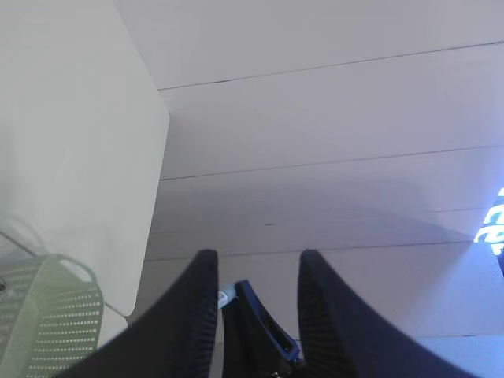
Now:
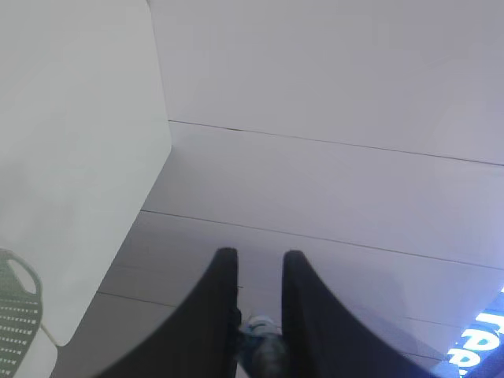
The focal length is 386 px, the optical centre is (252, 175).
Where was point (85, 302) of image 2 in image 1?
[136, 274]
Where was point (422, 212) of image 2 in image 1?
[423, 112]
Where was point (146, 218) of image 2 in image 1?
[166, 186]
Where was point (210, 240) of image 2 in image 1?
[231, 190]
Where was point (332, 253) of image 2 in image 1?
[347, 172]
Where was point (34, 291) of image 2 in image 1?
[90, 280]
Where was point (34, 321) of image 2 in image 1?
[98, 303]
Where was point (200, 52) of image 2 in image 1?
[167, 16]
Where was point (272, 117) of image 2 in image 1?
[255, 61]
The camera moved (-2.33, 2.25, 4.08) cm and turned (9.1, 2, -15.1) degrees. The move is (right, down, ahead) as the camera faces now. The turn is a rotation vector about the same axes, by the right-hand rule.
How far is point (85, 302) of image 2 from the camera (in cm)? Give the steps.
Match in image 1: (136, 274)
Lens distortion: small
Corrected for the turn = (136, 274) rotated by (-9.1, -2, 15.1) degrees = (84, 305)
Parallax in y = 305 - 302 = 3 px, too small to triangulate
Depth by eye ~ 76.7 cm
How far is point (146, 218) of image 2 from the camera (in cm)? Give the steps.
Match in image 1: (166, 186)
Lens distortion: small
Corrected for the turn = (166, 186) rotated by (-9.1, -2, 15.1) degrees = (143, 222)
Parallax in y = 222 - 218 = 4 px, too small to triangulate
Depth by eye ~ 141.6 cm
